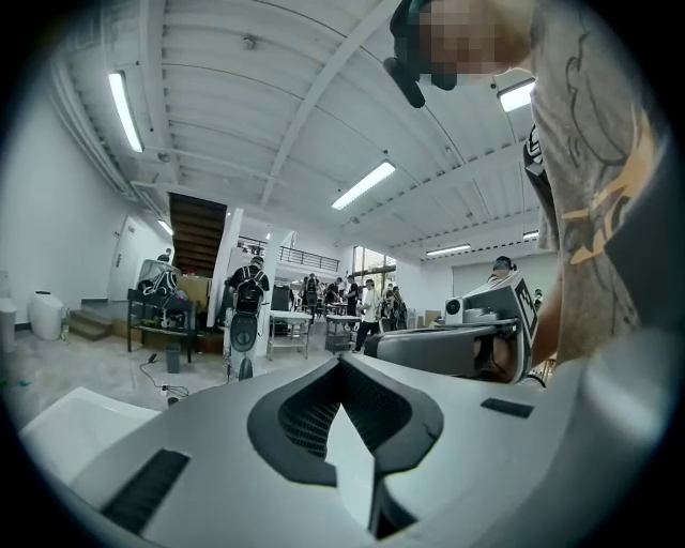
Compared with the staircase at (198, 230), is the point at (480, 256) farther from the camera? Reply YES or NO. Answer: YES
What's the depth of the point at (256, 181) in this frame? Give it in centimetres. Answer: 229.7 centimetres
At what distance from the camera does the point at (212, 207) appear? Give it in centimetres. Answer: 265.2 centimetres
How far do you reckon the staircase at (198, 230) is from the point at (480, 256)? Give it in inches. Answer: 302.3 inches
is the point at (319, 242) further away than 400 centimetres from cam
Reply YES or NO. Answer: YES
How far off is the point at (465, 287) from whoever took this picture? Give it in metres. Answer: 4.603 metres
